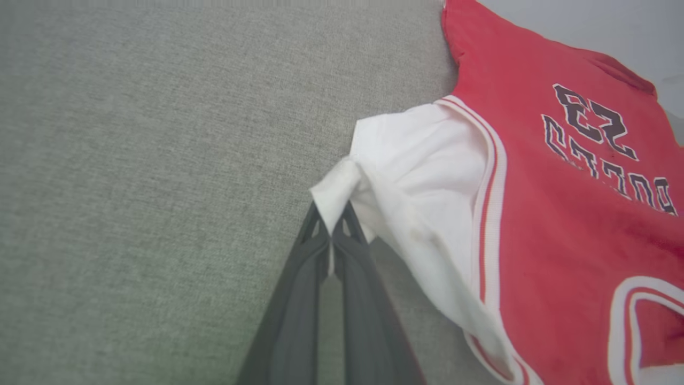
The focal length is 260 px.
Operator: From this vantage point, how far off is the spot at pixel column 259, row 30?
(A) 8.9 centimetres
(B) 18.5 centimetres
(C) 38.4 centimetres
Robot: B
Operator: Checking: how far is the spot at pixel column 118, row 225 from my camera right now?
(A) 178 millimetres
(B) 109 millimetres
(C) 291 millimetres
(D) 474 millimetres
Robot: B
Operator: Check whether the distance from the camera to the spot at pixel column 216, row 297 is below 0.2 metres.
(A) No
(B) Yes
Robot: B
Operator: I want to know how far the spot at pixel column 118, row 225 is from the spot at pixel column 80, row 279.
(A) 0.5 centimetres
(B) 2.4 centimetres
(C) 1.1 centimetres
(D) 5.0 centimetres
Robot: B
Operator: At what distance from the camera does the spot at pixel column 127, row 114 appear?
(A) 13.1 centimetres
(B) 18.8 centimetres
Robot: A
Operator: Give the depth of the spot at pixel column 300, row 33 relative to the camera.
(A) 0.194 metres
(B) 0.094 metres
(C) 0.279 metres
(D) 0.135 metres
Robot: A
